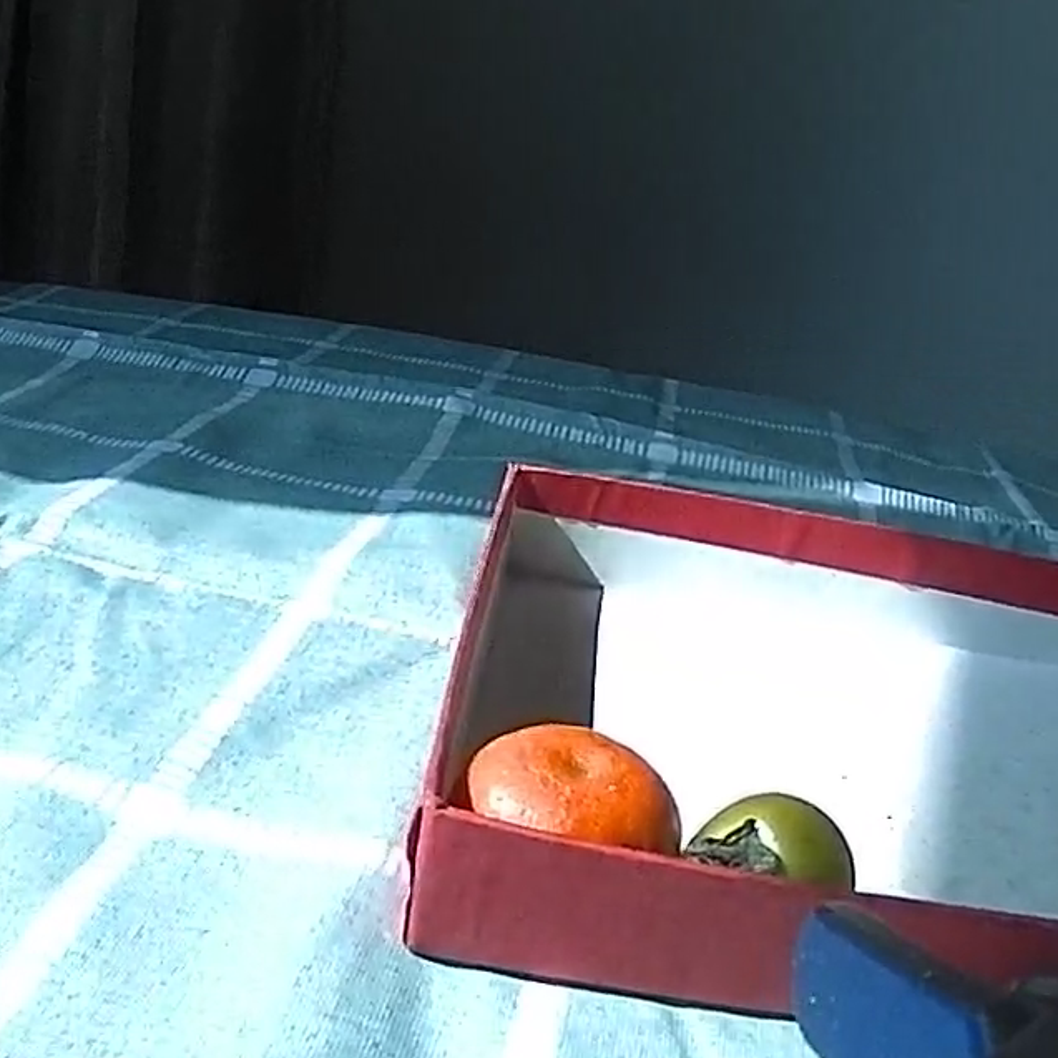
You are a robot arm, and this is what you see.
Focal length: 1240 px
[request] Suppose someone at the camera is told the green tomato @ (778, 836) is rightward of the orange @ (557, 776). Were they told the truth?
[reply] yes
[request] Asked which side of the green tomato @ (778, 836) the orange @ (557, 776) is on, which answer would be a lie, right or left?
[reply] right
